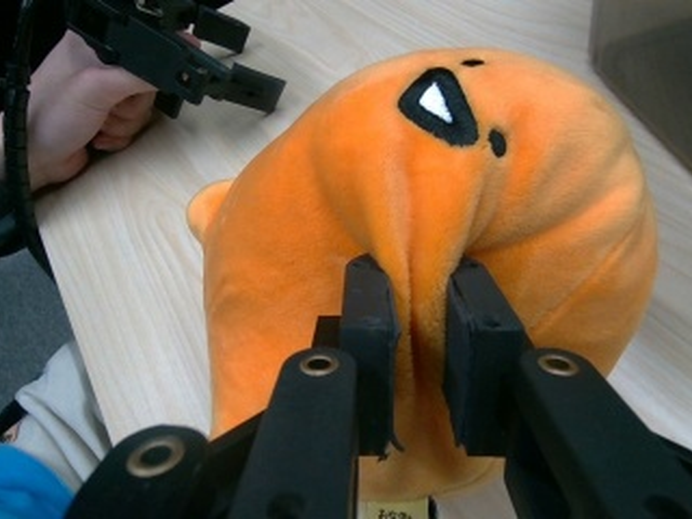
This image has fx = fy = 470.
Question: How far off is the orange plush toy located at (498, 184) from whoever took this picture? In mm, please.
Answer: In camera coordinates, the orange plush toy located at (498, 184) has a depth of 91 mm.

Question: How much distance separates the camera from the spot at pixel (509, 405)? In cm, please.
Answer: The spot at pixel (509, 405) appears at a camera distance of 7 cm.

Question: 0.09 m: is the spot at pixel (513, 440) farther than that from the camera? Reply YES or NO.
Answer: NO

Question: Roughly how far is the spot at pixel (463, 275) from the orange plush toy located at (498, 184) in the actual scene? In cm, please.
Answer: distance from the spot at pixel (463, 275) to the orange plush toy located at (498, 184) is roughly 2 cm

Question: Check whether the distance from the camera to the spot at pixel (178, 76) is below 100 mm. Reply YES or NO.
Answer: NO

